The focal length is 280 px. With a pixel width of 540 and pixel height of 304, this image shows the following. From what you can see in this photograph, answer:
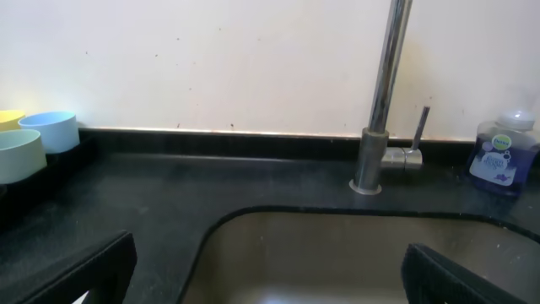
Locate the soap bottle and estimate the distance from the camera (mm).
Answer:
[502,160], 399 mm

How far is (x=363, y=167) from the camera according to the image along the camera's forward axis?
0.41 m

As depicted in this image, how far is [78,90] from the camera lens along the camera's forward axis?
49.3cm

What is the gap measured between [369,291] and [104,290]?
0.45 m

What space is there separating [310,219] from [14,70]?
569 mm

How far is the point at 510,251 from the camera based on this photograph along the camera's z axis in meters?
0.36

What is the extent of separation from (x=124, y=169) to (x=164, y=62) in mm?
196

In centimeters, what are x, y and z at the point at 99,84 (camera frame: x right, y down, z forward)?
(-29.8, -12.4, 48.6)

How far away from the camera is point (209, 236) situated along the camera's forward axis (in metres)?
0.34

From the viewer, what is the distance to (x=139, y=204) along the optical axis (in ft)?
1.29

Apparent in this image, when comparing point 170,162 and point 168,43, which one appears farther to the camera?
point 170,162

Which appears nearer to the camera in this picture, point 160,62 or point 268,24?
point 268,24

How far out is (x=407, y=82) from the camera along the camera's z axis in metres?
0.46

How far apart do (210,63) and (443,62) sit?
0.38m

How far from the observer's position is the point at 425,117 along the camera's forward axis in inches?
15.16

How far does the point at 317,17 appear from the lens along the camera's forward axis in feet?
1.38

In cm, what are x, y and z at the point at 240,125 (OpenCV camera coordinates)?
(-5.0, -5.3, 50.1)
